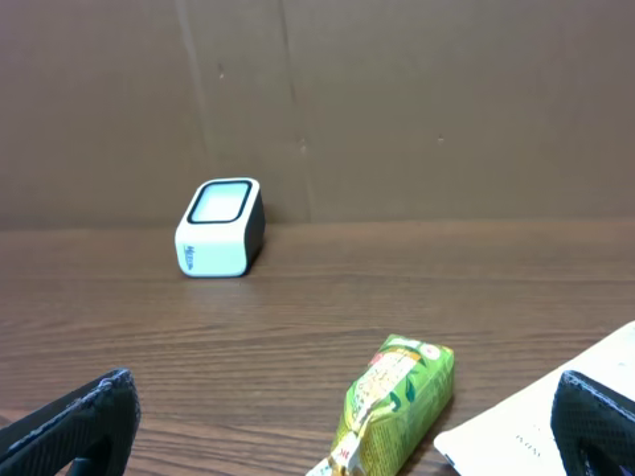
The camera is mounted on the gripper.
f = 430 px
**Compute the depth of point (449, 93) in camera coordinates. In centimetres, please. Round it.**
53 centimetres

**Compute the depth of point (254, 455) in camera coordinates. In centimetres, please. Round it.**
30 centimetres

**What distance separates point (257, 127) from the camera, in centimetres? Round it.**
61 centimetres

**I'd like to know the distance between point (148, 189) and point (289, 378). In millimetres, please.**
455 millimetres

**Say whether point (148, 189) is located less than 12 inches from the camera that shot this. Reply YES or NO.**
NO

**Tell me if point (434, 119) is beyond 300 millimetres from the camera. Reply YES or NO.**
YES

